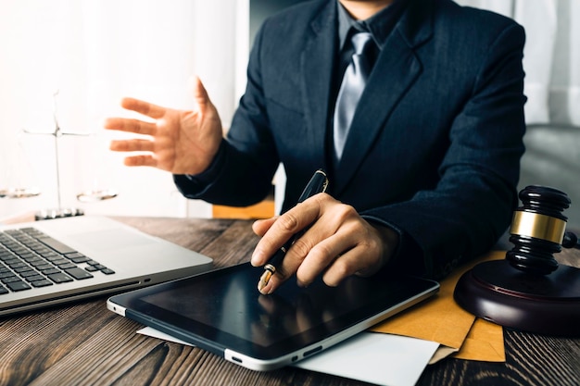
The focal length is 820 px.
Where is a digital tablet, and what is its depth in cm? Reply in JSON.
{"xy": [271, 316], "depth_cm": 66.9}
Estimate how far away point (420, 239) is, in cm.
83.0
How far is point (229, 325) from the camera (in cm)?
64.9
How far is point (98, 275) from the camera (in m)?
0.774
